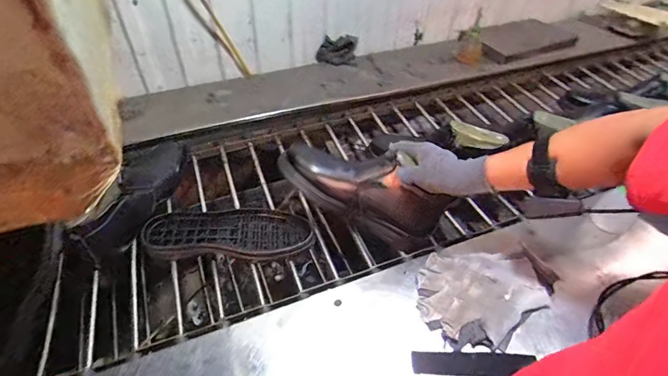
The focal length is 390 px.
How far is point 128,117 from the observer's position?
90.6 cm

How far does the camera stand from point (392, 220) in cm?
71.5

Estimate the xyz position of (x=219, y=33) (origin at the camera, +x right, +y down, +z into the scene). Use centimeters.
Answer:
(-28.6, -38.5, 98.2)

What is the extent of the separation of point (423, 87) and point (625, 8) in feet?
2.387

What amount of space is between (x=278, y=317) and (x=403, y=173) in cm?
30.2

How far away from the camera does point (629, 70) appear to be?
1193 mm

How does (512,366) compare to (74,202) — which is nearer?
(74,202)

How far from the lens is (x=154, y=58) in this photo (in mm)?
974

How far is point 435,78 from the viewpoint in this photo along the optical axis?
1130 mm

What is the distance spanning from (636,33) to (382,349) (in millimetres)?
1263

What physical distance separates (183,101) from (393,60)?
0.585m

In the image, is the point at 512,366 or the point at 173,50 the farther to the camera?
the point at 173,50

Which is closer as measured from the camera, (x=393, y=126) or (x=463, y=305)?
(x=463, y=305)

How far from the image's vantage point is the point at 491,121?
3.496 ft

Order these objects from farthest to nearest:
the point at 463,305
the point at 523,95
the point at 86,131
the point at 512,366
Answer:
the point at 523,95 → the point at 463,305 → the point at 512,366 → the point at 86,131

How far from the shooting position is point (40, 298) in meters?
0.607

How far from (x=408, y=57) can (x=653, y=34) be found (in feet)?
2.522

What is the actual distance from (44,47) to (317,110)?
0.755 metres

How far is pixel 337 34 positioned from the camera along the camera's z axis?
1.111 meters

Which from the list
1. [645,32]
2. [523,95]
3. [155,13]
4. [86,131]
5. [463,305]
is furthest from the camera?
[645,32]

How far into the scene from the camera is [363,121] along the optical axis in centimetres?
103.5

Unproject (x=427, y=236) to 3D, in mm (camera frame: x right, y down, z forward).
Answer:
(173, 89, 729)

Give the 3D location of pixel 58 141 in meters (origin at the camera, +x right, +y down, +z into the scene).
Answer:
(-0.196, -0.033, 0.279)
